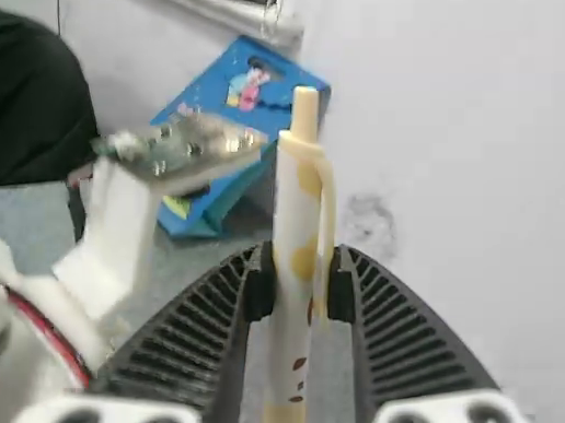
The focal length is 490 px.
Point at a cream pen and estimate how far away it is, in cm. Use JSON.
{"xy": [304, 239], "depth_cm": 11.3}
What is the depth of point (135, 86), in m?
0.893
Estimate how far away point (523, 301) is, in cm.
48.4
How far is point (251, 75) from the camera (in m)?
0.651
